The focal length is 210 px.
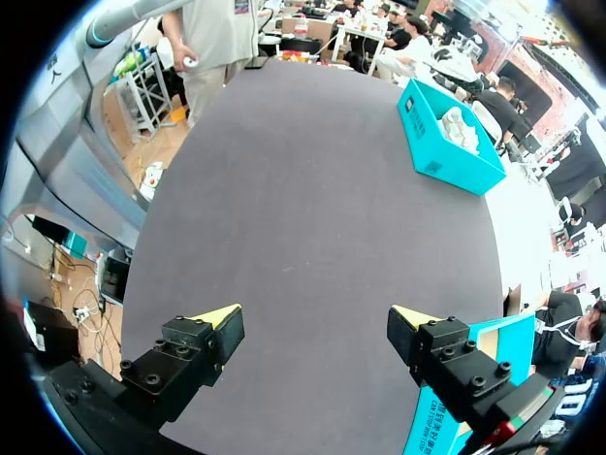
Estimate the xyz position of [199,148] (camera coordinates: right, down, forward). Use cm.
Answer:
(-27.0, -20.3, 45.2)

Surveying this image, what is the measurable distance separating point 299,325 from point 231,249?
182mm

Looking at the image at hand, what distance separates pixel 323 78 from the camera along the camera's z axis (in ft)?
2.136

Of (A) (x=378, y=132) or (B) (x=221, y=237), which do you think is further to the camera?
(A) (x=378, y=132)

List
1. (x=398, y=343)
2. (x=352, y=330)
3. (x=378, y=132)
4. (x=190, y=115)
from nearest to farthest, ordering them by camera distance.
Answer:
(x=398, y=343), (x=352, y=330), (x=378, y=132), (x=190, y=115)

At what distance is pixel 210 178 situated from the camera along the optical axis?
0.419m

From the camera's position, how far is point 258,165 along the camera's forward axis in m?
0.441

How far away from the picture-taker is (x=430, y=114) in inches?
15.84

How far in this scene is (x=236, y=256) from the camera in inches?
14.05

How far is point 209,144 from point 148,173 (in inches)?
27.74

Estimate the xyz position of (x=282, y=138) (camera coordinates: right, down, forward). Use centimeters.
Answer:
(-5.4, -22.6, 48.2)

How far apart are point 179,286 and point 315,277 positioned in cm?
25.8

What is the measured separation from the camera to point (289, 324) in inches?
12.54

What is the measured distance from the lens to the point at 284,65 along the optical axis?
26.87 inches

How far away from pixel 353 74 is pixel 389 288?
0.882 meters

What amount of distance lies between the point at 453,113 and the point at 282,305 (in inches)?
32.58

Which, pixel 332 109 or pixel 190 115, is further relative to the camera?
pixel 190 115

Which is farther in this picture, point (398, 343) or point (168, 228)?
point (168, 228)

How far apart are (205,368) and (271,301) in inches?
10.97

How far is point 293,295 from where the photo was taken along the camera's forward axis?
0.339 meters

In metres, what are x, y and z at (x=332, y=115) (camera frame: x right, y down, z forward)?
(0.082, -0.334, 0.541)

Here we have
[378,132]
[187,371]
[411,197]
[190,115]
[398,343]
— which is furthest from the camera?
[190,115]

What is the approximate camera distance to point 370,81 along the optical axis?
696 millimetres
